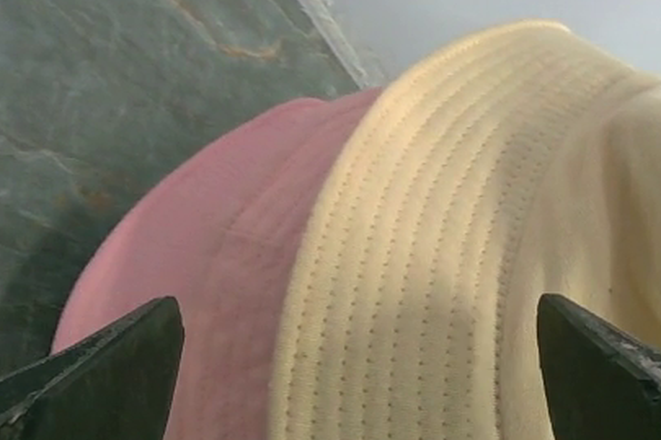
Moving the pink hat at pixel (212, 238) over to the beige hat at pixel (524, 168) requires a horizontal shift in the frame to the right.
Along the image's vertical axis, the beige hat at pixel (524, 168) is displaced from the pink hat at pixel (212, 238) in this direction: up.
